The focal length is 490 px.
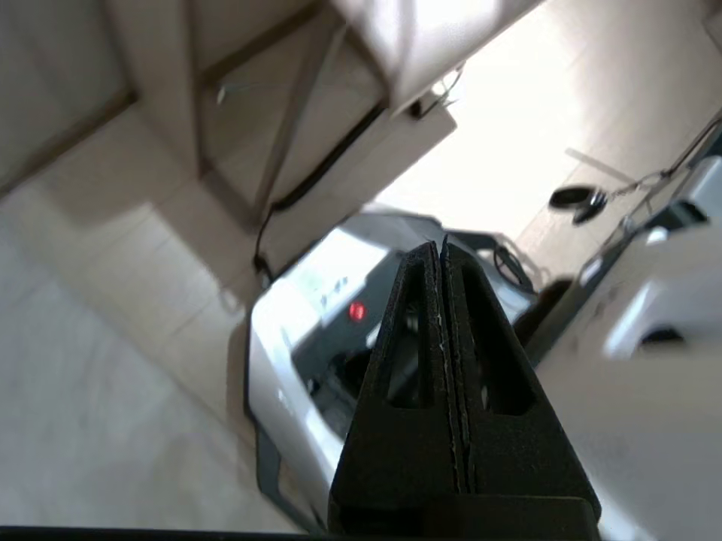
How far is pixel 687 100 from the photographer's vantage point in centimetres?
148.6

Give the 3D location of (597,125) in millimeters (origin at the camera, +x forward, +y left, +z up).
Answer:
(1357, -673, 414)

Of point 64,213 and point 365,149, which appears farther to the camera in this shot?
point 365,149

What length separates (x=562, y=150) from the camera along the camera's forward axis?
130.1cm

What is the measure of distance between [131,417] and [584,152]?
49.65 inches

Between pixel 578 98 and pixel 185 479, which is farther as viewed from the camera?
pixel 578 98

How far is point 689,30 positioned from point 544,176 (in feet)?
2.685

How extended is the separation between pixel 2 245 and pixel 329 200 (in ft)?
1.972

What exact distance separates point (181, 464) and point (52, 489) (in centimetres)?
20.4

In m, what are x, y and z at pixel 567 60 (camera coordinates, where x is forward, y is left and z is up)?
(1.380, -0.594, 0.605)

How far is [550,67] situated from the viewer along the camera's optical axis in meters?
1.359

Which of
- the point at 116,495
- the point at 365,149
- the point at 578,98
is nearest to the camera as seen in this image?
the point at 116,495

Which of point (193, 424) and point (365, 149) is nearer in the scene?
point (193, 424)

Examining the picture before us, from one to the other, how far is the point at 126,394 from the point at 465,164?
2.941 feet

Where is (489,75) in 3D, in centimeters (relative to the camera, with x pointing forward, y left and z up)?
(129.1, -34.4, 51.9)

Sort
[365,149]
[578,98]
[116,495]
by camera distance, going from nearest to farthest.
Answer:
[116,495], [365,149], [578,98]

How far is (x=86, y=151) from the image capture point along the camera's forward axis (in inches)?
37.82

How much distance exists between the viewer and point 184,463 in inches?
36.62

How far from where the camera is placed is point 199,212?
3.316 feet

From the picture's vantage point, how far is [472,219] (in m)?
1.206

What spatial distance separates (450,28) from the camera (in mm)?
331

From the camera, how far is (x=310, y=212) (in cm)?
108.2

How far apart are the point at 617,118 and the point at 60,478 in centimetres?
158.2
